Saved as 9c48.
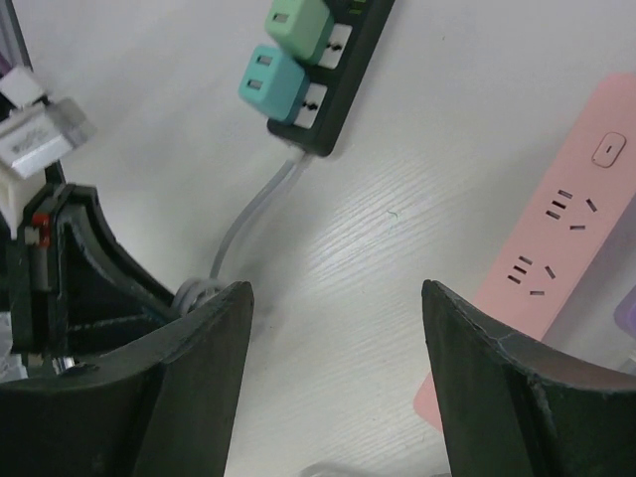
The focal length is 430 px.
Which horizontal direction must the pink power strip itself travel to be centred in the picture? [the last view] left
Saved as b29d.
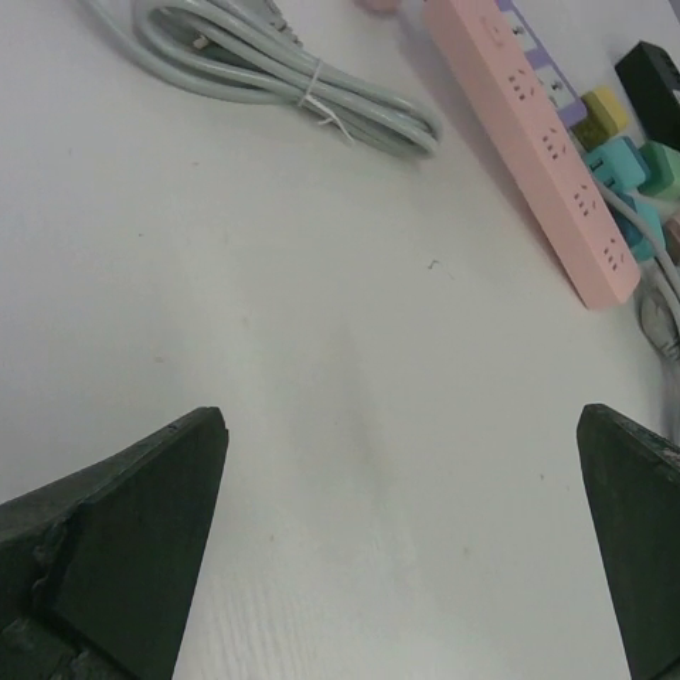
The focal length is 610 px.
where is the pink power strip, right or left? right
